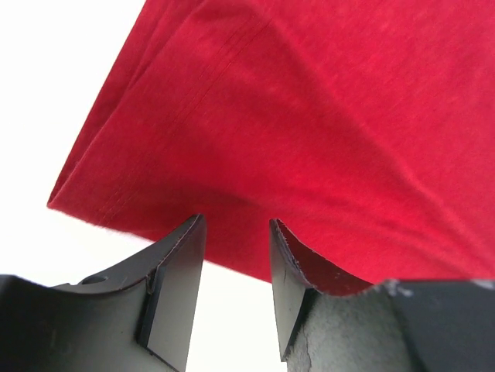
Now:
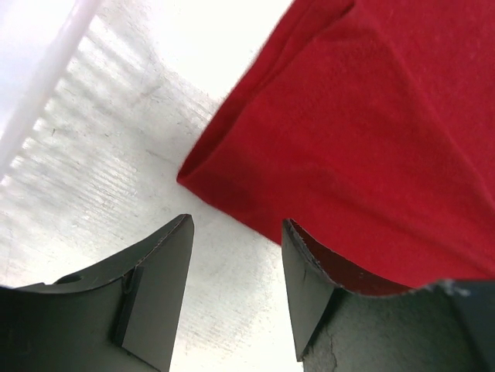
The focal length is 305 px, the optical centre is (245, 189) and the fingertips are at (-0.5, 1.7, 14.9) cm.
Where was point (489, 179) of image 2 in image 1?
[411, 158]
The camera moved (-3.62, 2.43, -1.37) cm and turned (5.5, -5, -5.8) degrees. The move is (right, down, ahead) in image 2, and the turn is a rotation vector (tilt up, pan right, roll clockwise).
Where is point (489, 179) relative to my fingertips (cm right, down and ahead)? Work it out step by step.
Same point in image 1: (411, 158)
Lens distortion: small
Corrected for the turn = (411, 158) rotated by (-5.5, 5, 5.8) degrees = (448, 206)
Parallax in x = 448 - 489 = -41 px
Pixels from centre = 448 - 245 = 203 px
Depth = (focal length × move right - pixels from centre × move ahead) / parallax = (305 × (-3.62) - 203 × (-1.37)) / (-41) = (-1104.1 - (-278.11)) / (-41) = -825.99 / (-41) = 20.1 cm
Right of the camera ≈ 16.3 cm
Down from the camera ≈ -0.7 cm
Offset = (right, down, depth) - fingertips = (16.3, -0.7, 20.1) - (-0.5, 1.7, 14.9) = (16.8, -2.4, 5.2) cm
Would the fingertips close on that exact spot? no
